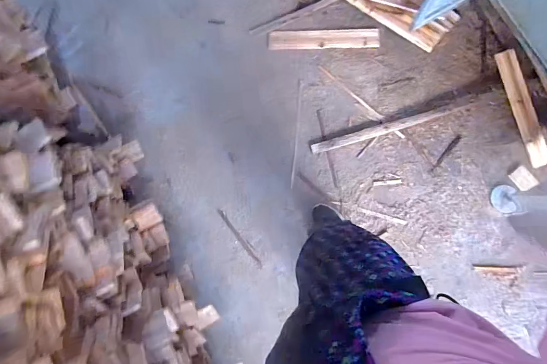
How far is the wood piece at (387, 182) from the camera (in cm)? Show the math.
Opposite edges: (372, 184), (402, 181)
Physical size: about 12.9 cm
Size in pixels = sqrt((402 - 372)^2 + (184 - 181)^2) = 30 px
Focal length: about 320 px
Distance from the camera = focal length * physical size / size in pixels = 320 * 12.9 / 30 = 137.6 cm
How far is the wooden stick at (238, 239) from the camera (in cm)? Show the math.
Opposite edges: (217, 210), (262, 266)
Physical size: about 31.3 cm
Size in pixels = sqrt((262 - 217)^2 + (266 - 210)^2) = 72 px
Distance from the camera = focal length * physical size / size in pixels = 320 * 31.3 / 72 = 139.1 cm
